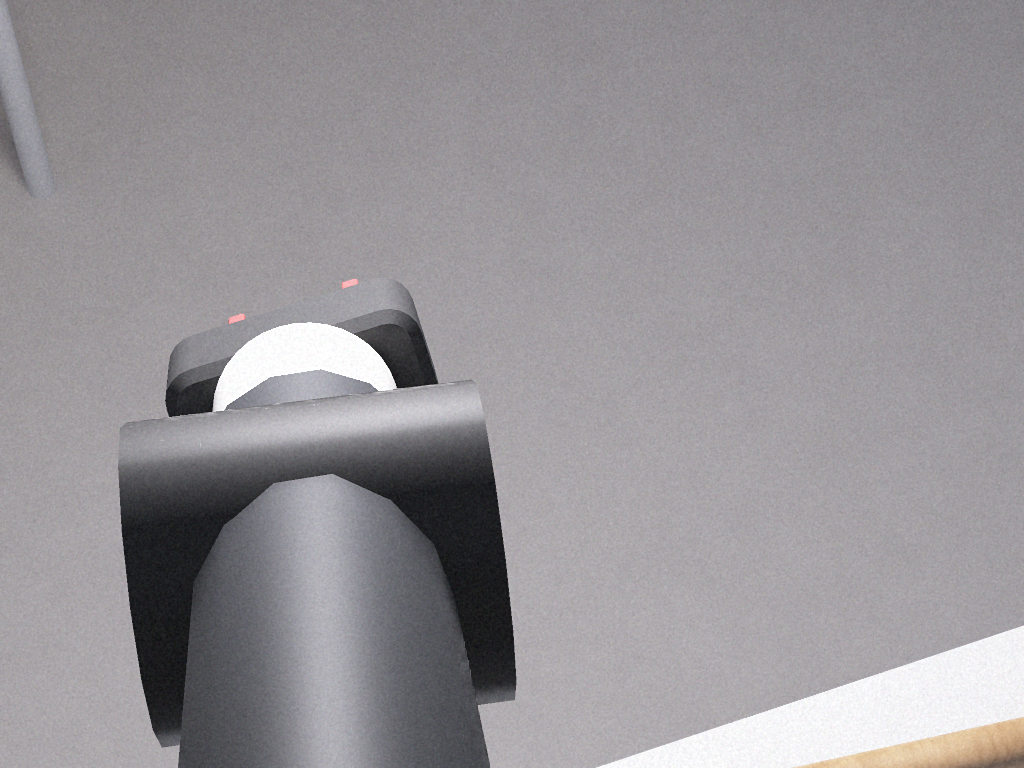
The spot at pixel (420, 597) and the spot at pixel (287, 177): distance? (in m) Answer in a sentence.

I get 1.838 metres.

Give the depth of the spot at pixel (720, 143) relative to the camera. (in m) Answer in a sentence.

That's 2.393 metres.

How far off is the spot at pixel (287, 177) from whoever took this picture? (in m) Tell me briefly.

Estimated at 2.373 metres.

If you stretched a string from the spot at pixel (957, 744) straight to the spot at pixel (849, 763), how long would it be? (in m) Answer in a sentence.

The distance is about 0.052 metres.

